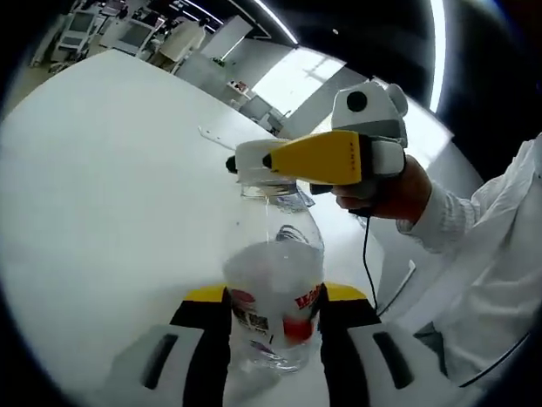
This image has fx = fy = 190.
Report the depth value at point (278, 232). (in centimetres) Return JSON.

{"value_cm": 8.1}

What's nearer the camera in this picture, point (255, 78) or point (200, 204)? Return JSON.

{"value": "point (200, 204)"}

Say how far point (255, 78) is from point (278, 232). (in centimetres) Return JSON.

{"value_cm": 523.9}

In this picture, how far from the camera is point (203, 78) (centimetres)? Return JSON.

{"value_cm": 122.0}

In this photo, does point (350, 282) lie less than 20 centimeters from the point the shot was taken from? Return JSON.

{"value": false}

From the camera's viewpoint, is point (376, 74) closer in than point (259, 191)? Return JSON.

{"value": false}

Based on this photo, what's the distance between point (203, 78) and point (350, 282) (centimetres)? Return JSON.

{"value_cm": 169.9}

